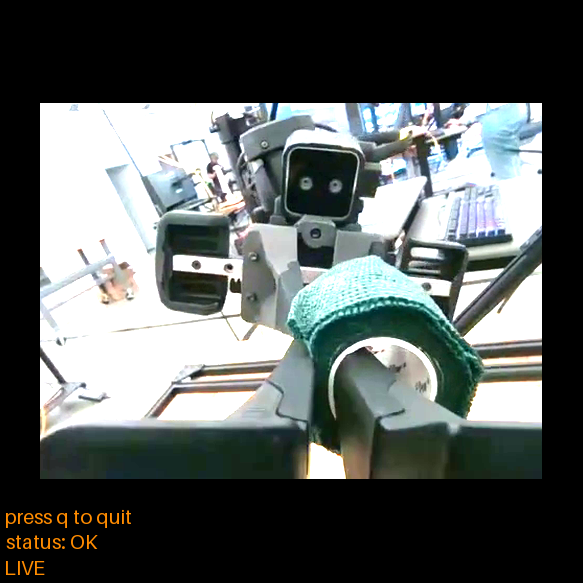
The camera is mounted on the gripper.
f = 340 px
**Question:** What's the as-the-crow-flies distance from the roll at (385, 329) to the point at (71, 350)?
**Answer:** 4.49 m.

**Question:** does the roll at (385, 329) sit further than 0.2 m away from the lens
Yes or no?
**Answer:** No.

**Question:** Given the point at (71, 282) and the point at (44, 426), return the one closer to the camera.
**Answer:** The point at (44, 426).

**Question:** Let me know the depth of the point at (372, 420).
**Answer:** 0.06 m.

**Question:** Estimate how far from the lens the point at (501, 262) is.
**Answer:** 0.75 m.

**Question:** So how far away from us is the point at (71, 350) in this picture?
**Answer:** 3.77 m.

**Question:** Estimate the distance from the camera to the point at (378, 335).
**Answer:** 0.09 m.

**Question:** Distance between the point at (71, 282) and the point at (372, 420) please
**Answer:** 4.65 m.

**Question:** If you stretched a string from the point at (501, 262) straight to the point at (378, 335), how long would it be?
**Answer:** 0.80 m.

